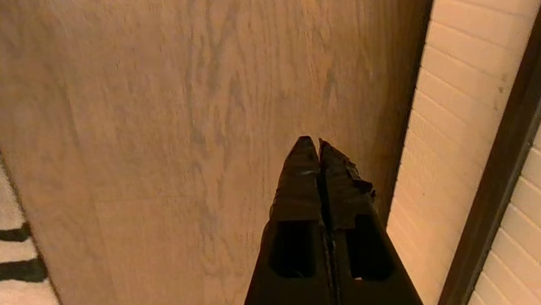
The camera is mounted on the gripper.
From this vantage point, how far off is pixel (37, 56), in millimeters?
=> 424 millimeters
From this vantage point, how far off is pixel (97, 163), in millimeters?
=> 489 millimeters
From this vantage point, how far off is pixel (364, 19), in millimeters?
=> 469 millimeters
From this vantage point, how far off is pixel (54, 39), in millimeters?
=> 419 millimeters
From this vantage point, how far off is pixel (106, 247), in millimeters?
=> 547 millimeters
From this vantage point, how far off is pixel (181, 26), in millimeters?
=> 436 millimeters
